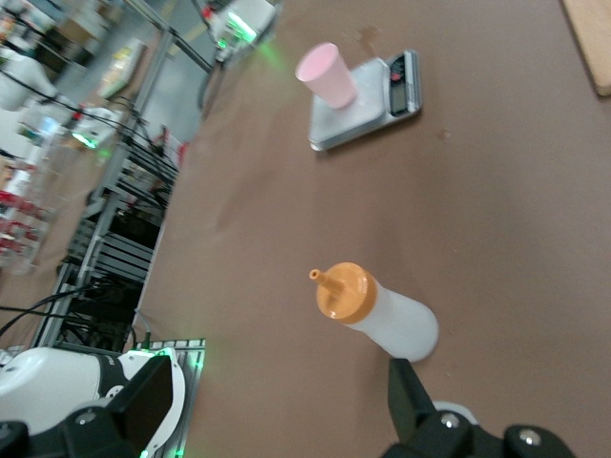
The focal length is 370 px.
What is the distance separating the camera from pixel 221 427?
543mm

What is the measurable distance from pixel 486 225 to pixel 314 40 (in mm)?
660

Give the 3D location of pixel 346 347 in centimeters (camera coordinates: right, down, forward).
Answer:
(5.0, 15.2, 47.9)

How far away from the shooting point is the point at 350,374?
1.504 feet

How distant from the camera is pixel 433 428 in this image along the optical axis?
101 millimetres

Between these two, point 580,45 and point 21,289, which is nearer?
point 580,45

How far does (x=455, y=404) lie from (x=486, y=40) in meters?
0.521

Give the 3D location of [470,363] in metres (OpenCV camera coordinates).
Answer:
(0.170, 0.139, 0.384)

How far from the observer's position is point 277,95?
0.869m

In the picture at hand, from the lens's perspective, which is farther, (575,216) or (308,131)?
(308,131)

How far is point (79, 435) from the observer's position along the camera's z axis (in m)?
0.098

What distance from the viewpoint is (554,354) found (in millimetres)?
345

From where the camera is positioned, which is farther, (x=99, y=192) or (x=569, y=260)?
(x=99, y=192)

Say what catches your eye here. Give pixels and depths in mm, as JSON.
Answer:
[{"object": "cup", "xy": [329, 74], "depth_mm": 575}, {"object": "bottle", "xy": [384, 312], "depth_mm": 329}]

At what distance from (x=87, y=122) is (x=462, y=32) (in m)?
1.591

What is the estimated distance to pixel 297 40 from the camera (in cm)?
93.2

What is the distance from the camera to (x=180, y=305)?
2.421 feet

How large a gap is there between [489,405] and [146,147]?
1.696m
